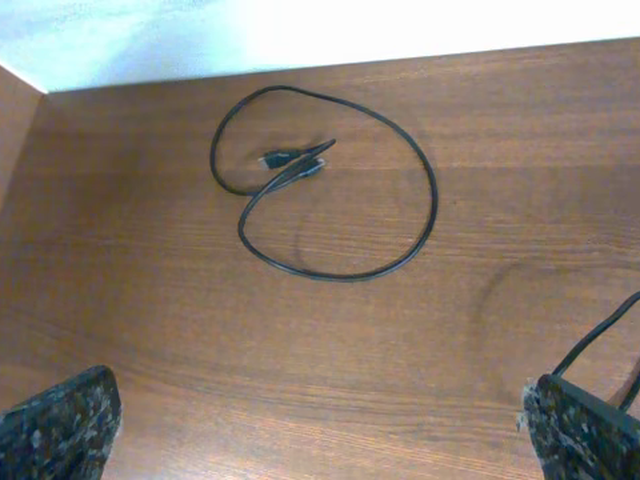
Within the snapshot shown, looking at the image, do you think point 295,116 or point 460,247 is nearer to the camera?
point 460,247

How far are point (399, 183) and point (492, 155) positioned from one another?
4.01 inches

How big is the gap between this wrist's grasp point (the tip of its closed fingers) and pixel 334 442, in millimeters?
362

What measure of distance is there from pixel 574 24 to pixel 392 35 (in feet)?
0.624

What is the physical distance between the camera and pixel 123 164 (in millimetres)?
627

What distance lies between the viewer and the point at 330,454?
41.7 centimetres

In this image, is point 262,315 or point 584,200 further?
point 262,315

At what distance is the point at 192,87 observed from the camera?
628 mm

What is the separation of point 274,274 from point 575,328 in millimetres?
307

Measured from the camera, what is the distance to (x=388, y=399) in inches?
16.30

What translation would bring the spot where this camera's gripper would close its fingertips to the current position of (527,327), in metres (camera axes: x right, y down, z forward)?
(0.189, 0.047, 0.297)

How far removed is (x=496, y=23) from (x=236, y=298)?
416 mm

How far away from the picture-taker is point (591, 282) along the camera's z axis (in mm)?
385

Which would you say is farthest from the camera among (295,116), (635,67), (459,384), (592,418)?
(295,116)

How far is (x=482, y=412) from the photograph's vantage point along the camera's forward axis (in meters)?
0.384

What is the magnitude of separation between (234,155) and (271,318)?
22.2 centimetres

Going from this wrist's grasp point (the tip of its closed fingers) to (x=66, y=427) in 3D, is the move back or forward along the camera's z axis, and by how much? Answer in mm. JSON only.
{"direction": "back", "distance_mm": 19}

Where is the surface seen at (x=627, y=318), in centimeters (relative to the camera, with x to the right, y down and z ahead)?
(26.9, 6.8, 36.7)

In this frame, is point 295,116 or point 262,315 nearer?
point 262,315

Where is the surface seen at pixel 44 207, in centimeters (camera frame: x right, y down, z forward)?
(-41.0, -4.9, 65.3)

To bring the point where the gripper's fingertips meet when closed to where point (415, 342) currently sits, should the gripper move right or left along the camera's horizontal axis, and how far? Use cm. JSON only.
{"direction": "right", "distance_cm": 9.2}

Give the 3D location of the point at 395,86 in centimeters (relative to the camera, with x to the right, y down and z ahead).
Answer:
(9.1, -18.5, 51.7)

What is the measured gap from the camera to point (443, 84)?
19.53 inches

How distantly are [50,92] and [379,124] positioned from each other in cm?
58.0

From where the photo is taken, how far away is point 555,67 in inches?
18.03

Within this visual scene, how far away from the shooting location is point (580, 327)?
0.377 meters

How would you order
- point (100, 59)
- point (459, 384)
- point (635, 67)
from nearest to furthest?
point (459, 384) → point (635, 67) → point (100, 59)
